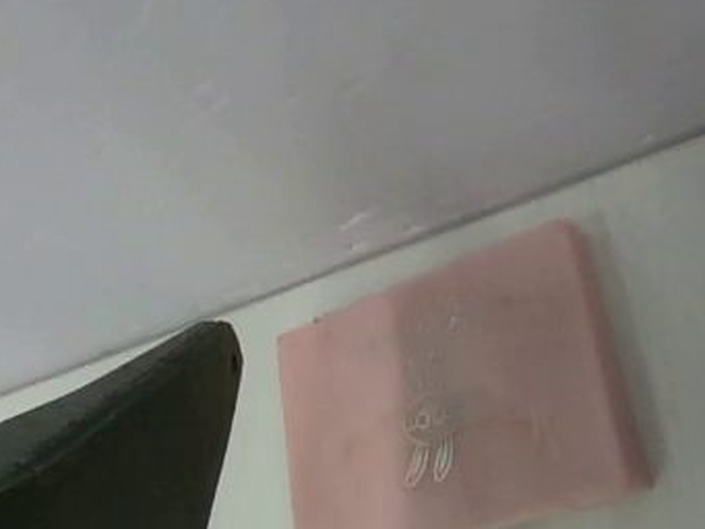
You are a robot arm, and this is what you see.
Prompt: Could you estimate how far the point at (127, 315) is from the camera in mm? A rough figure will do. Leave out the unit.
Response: 229

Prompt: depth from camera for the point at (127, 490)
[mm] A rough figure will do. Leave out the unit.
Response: 110

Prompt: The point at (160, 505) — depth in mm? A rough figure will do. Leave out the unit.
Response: 121

